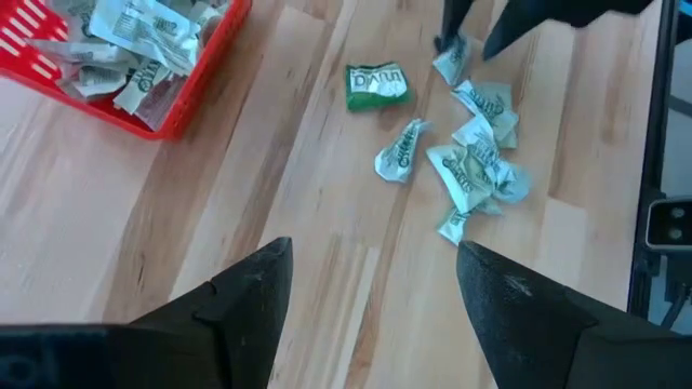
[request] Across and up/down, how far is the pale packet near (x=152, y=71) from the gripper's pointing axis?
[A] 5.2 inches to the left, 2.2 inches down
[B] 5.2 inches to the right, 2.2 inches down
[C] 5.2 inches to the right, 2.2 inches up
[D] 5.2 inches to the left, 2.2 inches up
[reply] [D]
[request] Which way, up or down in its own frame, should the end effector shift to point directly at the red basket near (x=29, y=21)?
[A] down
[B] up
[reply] [B]
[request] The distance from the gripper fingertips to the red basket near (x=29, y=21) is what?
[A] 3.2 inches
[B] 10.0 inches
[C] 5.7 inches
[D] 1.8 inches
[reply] [B]
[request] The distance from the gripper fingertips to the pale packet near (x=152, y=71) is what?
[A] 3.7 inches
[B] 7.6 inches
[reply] [B]
